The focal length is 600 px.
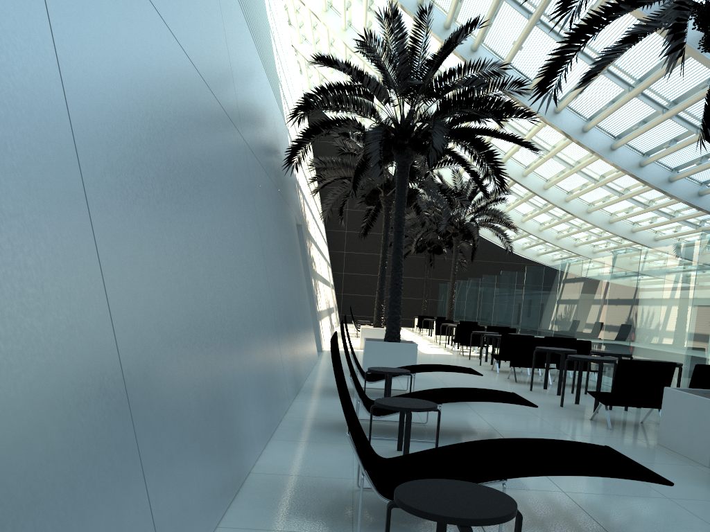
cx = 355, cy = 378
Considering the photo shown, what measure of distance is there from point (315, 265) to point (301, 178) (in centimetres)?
283

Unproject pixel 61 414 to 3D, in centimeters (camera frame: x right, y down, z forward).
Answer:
(-96, 12, 197)

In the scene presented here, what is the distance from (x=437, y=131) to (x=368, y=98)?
6.25 feet

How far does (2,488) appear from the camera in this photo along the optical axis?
160 centimetres

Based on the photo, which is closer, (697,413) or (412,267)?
(697,413)

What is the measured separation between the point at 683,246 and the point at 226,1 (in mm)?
7654

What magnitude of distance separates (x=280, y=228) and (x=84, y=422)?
324 inches

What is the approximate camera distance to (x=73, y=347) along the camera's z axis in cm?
213

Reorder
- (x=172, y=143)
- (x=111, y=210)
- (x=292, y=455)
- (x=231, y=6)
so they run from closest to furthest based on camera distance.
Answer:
(x=111, y=210) < (x=172, y=143) < (x=292, y=455) < (x=231, y=6)

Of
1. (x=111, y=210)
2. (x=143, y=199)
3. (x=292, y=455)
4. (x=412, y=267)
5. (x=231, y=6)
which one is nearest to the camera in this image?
(x=111, y=210)

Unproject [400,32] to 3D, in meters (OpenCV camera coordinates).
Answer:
(0.76, -5.78, 10.08)

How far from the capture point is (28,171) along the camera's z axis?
2.00 metres

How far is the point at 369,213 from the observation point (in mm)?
18868

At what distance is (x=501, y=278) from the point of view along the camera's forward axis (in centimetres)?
1958

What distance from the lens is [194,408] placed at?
3472mm

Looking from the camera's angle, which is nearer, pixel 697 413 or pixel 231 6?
pixel 697 413

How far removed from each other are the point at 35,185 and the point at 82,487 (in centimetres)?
103

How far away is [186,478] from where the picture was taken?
10.3 feet

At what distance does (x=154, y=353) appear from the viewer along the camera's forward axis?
294 cm

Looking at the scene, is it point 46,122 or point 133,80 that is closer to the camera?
point 46,122

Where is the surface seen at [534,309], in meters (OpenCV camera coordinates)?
(5.03, -1.91, 16.88)

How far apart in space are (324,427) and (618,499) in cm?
305

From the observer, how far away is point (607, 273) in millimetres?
12553
